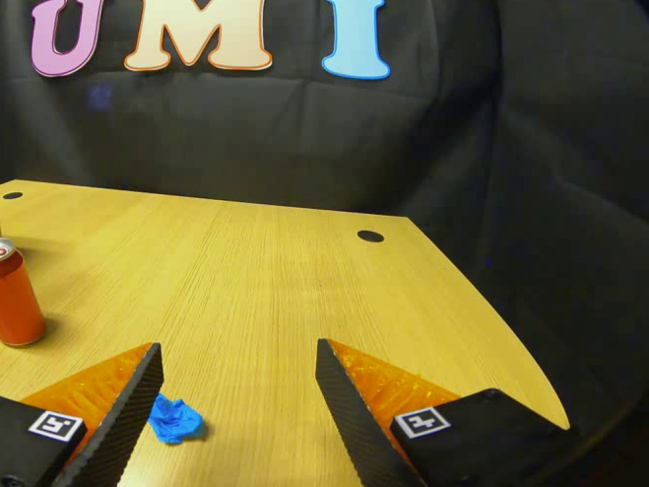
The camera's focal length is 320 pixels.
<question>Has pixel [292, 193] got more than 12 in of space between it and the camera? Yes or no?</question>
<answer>Yes.</answer>
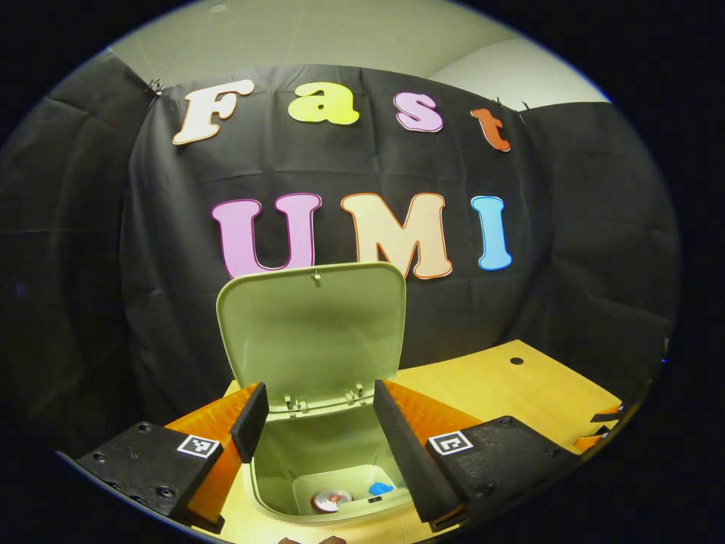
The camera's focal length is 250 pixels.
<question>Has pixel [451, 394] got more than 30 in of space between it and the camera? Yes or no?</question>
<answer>No.</answer>
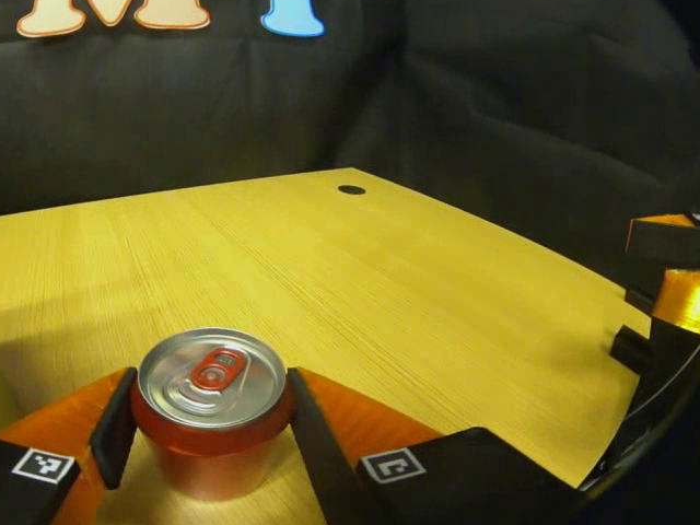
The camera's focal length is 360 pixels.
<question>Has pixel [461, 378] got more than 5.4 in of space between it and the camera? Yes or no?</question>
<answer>Yes.</answer>
